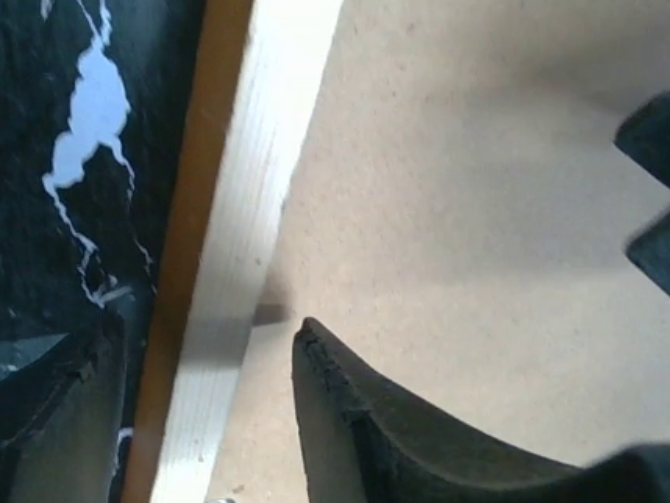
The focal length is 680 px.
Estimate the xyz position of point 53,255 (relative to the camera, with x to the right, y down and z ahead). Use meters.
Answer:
(-0.057, 0.001, 0.130)

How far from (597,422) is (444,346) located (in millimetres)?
106

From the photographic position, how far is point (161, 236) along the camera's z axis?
5.51 inches

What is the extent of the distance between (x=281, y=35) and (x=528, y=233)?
0.10 metres

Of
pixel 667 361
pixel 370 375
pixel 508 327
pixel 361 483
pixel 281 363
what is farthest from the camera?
pixel 667 361

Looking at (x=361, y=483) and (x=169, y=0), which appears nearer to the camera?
(x=361, y=483)

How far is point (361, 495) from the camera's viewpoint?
7.8 cm

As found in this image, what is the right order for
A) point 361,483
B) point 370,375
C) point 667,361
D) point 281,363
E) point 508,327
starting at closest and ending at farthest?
1. point 361,483
2. point 370,375
3. point 281,363
4. point 508,327
5. point 667,361

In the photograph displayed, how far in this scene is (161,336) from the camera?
0.475 ft

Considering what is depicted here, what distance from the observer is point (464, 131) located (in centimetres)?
14.8

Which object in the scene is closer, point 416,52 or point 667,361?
point 416,52

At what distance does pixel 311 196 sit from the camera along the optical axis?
140mm

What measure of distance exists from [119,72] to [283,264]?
0.06 metres

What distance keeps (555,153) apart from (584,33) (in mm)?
29

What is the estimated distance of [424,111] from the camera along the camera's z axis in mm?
140

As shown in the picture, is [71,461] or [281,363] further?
[281,363]

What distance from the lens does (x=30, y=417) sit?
0.08 m

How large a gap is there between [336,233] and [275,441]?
6.9 cm

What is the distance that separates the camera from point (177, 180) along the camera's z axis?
13.2 centimetres

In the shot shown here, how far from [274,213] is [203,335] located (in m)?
0.03

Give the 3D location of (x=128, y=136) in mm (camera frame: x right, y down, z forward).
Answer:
(-39, -22, 123)

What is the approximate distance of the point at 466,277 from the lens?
0.18 meters

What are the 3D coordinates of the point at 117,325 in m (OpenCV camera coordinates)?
(-0.043, 0.015, 0.130)
